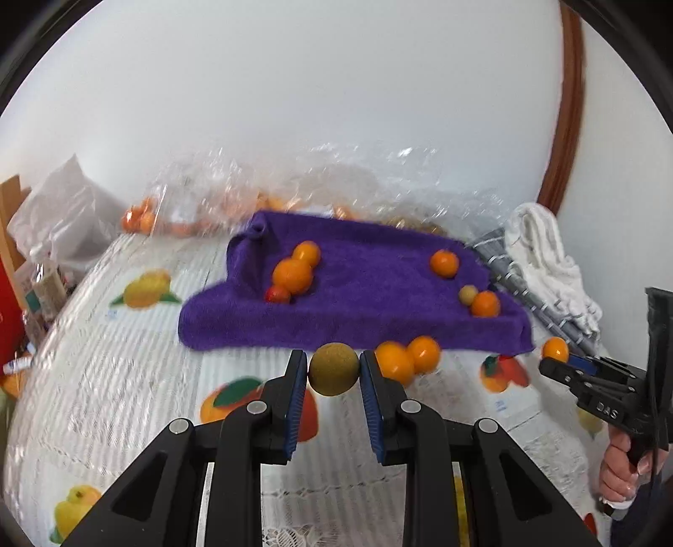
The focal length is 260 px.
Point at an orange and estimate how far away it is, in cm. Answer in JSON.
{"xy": [293, 274], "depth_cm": 24.5}
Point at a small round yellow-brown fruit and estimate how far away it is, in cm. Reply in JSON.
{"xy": [335, 365], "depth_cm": 11.1}
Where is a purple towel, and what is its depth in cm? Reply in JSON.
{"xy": [374, 289], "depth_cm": 29.5}
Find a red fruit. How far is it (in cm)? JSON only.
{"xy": [276, 293], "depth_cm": 22.7}
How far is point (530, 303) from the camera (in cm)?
33.3
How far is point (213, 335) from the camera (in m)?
0.19
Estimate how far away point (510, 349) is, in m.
0.24
